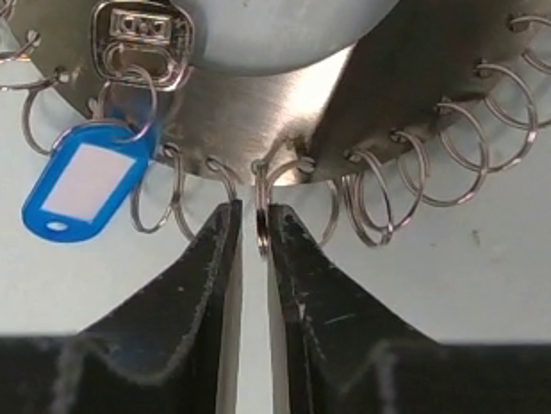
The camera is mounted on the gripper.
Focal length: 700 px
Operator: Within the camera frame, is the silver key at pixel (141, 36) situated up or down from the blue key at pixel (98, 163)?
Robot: Up.
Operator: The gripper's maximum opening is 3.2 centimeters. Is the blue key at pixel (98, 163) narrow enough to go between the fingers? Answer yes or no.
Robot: Yes.
